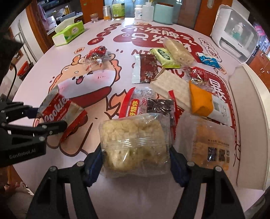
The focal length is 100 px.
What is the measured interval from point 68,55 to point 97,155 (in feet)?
1.04

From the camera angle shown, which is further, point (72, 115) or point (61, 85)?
point (61, 85)

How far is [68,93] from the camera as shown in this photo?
0.17 metres

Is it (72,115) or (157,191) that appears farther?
(72,115)

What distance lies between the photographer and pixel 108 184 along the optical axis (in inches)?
4.41

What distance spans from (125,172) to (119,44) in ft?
0.98

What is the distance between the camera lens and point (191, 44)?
0.27 m

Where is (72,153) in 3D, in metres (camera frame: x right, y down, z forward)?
(-0.093, 0.056, 0.126)

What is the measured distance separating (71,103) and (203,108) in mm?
190

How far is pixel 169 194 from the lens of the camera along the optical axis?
0.349 ft

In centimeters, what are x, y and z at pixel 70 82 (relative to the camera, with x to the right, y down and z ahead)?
(-13.9, -7.3, 18.2)

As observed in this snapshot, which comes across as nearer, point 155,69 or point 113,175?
point 113,175

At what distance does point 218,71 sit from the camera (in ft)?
0.71

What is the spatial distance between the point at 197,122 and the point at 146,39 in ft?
0.97

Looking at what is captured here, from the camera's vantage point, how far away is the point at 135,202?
0.10 meters

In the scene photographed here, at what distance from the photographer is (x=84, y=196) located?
4.1 centimetres

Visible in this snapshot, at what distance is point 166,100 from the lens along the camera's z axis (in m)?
0.14

